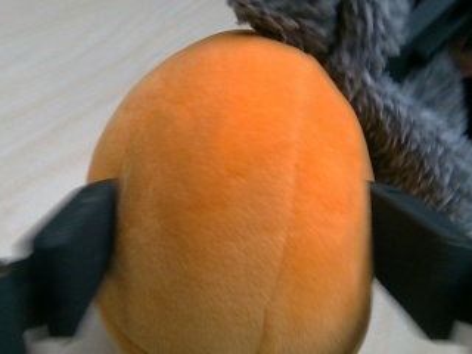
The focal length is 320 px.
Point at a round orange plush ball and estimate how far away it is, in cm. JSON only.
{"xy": [233, 192], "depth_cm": 6.9}
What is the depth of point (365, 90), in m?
0.10
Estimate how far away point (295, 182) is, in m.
0.07
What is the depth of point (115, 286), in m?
0.08
